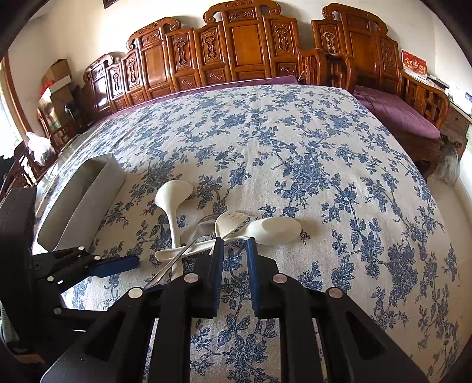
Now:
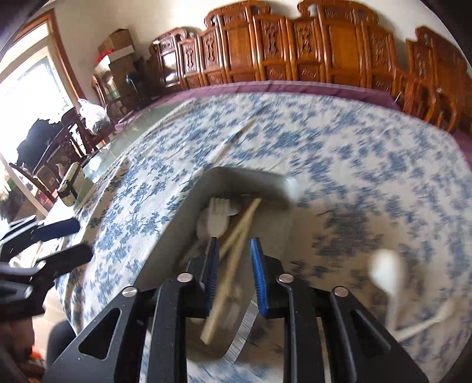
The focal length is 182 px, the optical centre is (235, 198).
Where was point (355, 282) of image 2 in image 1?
[148, 209]
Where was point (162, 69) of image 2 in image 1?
[95, 95]
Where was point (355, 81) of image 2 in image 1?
[259, 73]
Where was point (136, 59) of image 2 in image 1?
[73, 88]
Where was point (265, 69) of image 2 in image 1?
[178, 81]
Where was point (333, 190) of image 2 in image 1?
[157, 156]
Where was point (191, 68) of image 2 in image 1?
[118, 91]
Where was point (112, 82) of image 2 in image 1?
[54, 113]
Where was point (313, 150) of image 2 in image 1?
[159, 135]
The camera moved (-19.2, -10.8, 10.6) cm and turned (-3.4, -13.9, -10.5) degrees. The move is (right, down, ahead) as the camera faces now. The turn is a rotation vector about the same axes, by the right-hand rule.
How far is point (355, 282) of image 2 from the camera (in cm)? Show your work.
In image 1: (148, 209)
Lens distortion: too large to triangulate
Depth ≈ 15.2 cm
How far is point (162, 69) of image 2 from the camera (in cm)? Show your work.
In image 1: (95, 95)
Lens distortion: too large to triangulate
Depth ≈ 131.6 cm
